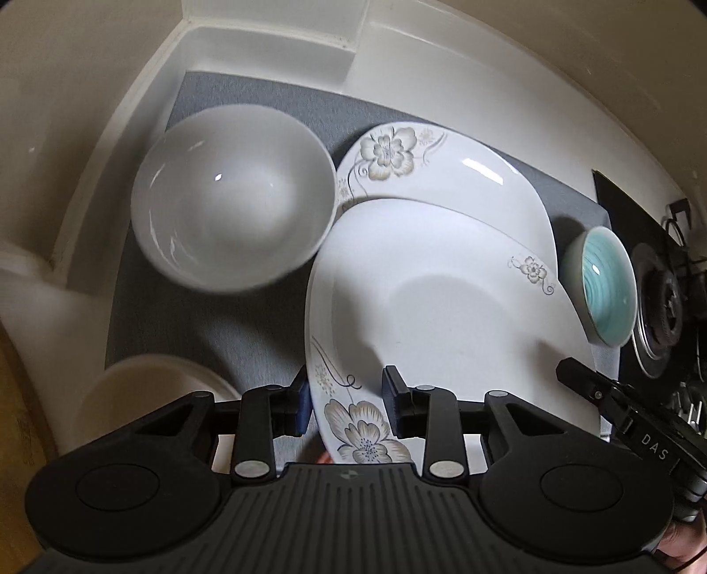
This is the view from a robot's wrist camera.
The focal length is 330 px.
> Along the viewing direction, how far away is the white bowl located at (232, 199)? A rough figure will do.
It's about 21 centimeters away.
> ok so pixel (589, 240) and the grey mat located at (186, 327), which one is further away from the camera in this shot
Probably pixel (589, 240).
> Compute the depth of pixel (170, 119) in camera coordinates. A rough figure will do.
Roughly 20 centimeters from the viewpoint.
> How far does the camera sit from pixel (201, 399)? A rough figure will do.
Looks like 9 centimeters.
